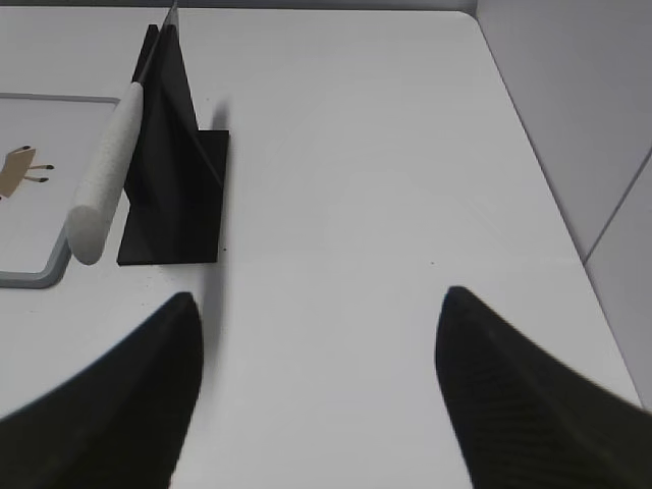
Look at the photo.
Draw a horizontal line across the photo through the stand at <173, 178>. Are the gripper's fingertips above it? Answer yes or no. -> No
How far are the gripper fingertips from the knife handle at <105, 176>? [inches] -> About 7.5 in
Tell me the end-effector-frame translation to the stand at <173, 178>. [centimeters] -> Left 11.0 cm; down 5.4 cm; forward 27.1 cm
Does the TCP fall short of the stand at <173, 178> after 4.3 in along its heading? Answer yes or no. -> Yes
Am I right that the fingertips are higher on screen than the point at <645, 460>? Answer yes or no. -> Yes
